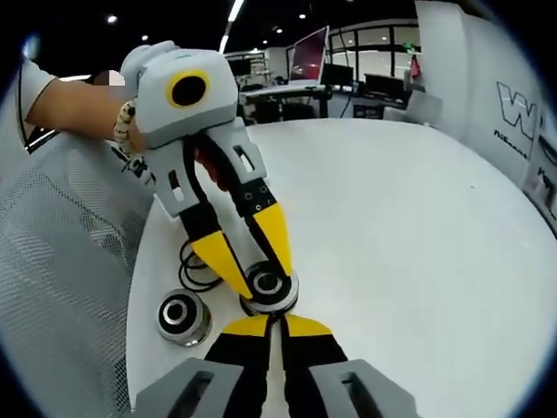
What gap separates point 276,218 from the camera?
127mm

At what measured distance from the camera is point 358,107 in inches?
62.58

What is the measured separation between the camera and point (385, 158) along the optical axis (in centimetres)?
31.8

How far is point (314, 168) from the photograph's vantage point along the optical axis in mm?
284

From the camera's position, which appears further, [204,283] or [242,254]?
[242,254]

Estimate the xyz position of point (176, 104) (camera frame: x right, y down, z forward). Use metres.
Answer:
(-0.060, -0.063, 0.091)

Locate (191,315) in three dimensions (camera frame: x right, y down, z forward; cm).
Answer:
(-5.8, 7.1, 10.5)

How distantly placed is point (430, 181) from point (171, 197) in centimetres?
35.9

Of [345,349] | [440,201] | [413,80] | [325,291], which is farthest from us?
[413,80]

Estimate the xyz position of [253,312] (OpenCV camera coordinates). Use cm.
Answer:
(-1.7, 7.0, 11.6)

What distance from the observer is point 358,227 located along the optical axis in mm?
184

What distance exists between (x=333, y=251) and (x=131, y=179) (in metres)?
0.301

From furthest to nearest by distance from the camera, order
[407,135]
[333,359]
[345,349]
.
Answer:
[407,135] > [345,349] > [333,359]

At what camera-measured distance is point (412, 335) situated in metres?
0.092

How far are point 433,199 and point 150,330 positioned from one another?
360mm

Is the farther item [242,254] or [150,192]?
[150,192]

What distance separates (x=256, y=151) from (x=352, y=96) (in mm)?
1907

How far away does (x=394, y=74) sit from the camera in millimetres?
1872

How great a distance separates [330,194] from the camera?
0.231 metres

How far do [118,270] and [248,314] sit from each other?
159mm

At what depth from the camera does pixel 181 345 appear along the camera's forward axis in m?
0.099

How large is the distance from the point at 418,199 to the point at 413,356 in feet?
0.666

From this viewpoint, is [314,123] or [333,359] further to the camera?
[314,123]
